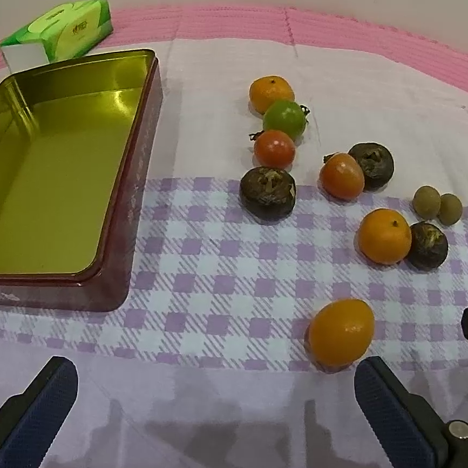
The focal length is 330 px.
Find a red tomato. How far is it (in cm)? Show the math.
Pixel: (273, 146)
Opposite edges: (254, 146), (295, 151)
Apparent size = sqrt((295 - 254)^2 + (151 - 146)^2) = 41 px
Physical size ≈ 3.1 cm
Distance = focal length * physical size / apparent size = 330 * 3.1 / 41 = 25.0 cm
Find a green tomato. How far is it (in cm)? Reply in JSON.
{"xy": [285, 116], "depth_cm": 24.4}
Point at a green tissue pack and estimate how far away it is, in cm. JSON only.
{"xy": [72, 29], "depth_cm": 31.8}
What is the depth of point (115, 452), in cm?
16.8
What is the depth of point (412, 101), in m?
0.30
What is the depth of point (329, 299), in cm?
20.6
